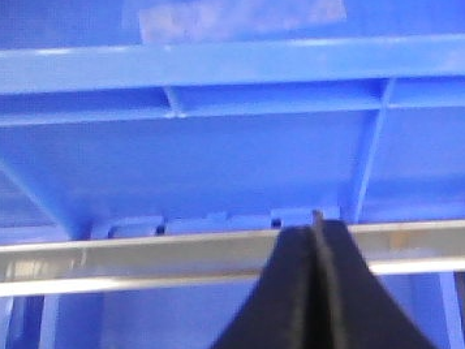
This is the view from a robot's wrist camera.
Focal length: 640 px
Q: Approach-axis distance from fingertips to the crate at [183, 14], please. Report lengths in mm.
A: Roughly 275 millimetres.
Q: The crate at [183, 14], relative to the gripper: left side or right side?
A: Left.
